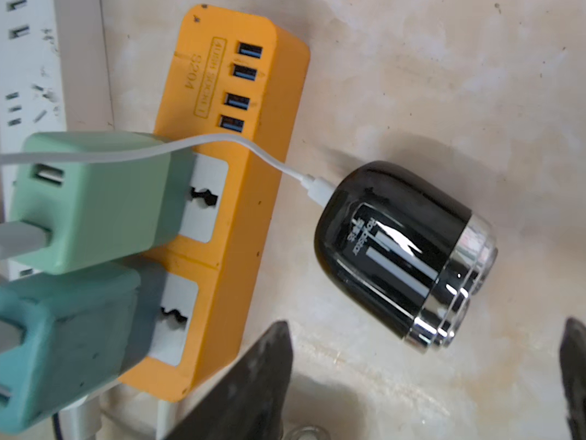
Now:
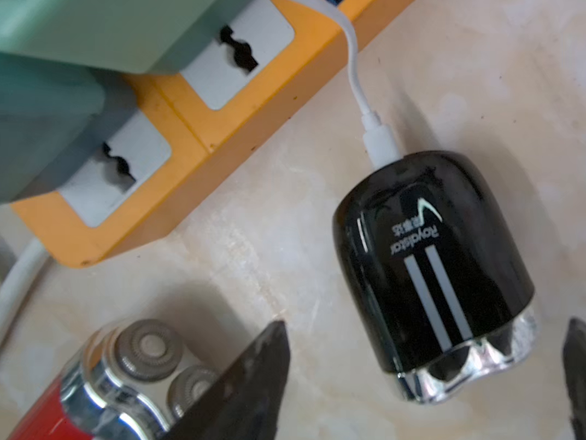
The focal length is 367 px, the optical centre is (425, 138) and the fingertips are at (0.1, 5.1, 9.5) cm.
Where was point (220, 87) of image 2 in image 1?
[204, 226]
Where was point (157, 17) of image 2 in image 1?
[137, 207]
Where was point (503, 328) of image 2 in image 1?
[453, 253]
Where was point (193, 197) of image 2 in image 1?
[238, 311]
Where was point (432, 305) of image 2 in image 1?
[401, 270]
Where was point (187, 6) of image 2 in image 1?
[151, 189]
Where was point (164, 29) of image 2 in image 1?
[146, 211]
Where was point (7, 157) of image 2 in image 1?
[100, 339]
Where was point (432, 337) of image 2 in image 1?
[413, 292]
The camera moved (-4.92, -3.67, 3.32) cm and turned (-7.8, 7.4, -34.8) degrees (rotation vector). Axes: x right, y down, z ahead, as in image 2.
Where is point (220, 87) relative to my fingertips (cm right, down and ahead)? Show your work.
Same point in image 1: (204, 226)
Lens distortion: small
Corrected for the turn = (204, 226) rotated by (7.8, -7.4, 34.8) degrees = (138, 14)
Disparity in x = 138 - 220 = -82 px
Pixels from centre = 138 - 425 = -287 px
Depth = (focal length · move right - pixels from centre · move ahead) / disparity = (367 · (-4.92) - (-287) · 3.32) / (-82) = (-1805.64 - (-952.84)) / (-82) = -852.8 / (-82) = 10.4 cm
Right of the camera ≈ -5.8 cm
Down from the camera ≈ -1.3 cm
From the fingertips = (right, down, depth) - fingertips = (-5.8, -1.3, 10.4) - (0.1, 5.1, 9.5) = (-5.9, -6.4, 0.9) cm
Would closing now pinch that exact spot? no
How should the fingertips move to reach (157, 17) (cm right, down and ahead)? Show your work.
Same point in image 1: (137, 207)
Lens distortion: small
Corrected for the turn = (137, 207) rotated by (7.8, -7.4, 34.8) degrees = (77, -51)
Disparity in x = 77 - 157 = -80 px
Pixels from centre = 77 - 425 = -348 px
Depth = (focal length · move right - pixels from centre · move ahead) / disparity = (367 · (-4.92) - (-348) · 3.32) / (-80) = (-1805.64 - (-1155.36)) / (-80) = -650.28 / (-80) = 8.1 cm
Right of the camera ≈ -5.9 cm
Down from the camera ≈ -2.5 cm
From the fingertips = (right, down, depth) - fingertips = (-5.9, -2.5, 8.1) - (0.1, 5.1, 9.5) = (-6.0, -7.6, -1.4) cm
Would closing now pinch that exact spot? no
